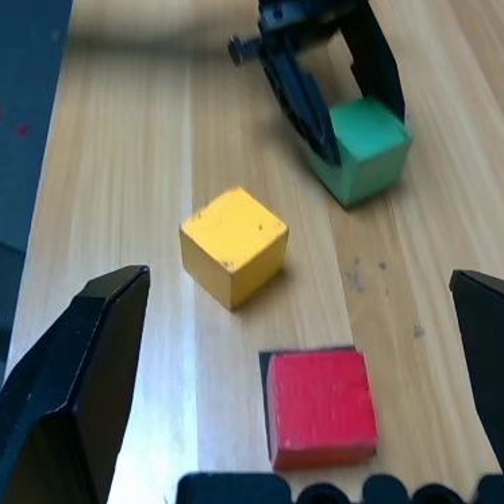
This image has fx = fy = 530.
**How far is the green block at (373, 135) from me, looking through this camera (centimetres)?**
29.7 centimetres

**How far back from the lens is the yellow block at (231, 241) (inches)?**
10.1 inches

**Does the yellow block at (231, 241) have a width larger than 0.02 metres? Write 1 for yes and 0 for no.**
1

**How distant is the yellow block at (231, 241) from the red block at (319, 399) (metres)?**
0.087 metres

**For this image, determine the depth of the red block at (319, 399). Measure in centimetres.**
21.5 centimetres

